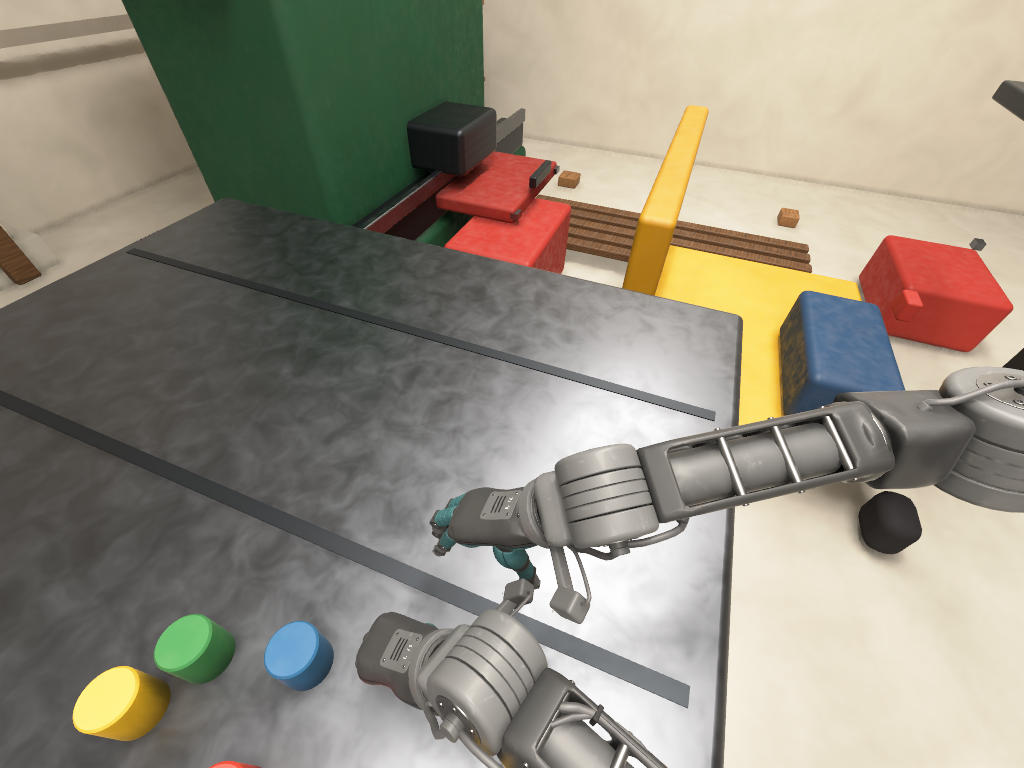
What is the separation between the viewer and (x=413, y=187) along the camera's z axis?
2.115 metres

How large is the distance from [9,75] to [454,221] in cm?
276.7

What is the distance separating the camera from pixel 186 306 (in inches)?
41.64

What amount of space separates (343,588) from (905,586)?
70.22 inches

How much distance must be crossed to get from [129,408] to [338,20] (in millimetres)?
1588

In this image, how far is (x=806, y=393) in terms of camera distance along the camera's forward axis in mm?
1438

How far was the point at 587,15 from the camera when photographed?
3.626 m

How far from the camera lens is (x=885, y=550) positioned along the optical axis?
1.487 metres

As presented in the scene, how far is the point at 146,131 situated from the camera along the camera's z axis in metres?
3.332

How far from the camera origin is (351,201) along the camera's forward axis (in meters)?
1.956

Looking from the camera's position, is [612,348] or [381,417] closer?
[381,417]

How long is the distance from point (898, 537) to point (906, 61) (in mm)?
3613

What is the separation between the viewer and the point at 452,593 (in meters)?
0.616

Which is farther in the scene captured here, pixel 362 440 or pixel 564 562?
pixel 362 440

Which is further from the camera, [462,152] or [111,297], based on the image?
[462,152]

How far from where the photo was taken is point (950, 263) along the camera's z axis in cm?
233.0

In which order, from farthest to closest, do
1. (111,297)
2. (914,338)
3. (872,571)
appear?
(914,338), (872,571), (111,297)

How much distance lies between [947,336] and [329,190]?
3.045 m

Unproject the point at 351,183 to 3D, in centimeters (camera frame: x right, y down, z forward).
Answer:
(-69.6, -86.9, 192.5)

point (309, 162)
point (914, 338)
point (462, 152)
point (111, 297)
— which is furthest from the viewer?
point (914, 338)

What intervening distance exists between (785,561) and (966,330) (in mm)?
1731

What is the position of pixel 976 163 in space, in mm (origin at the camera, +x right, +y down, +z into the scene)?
(3517, -1669, 3363)

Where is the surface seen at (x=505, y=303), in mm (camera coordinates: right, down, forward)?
(-16, -199, 1096)
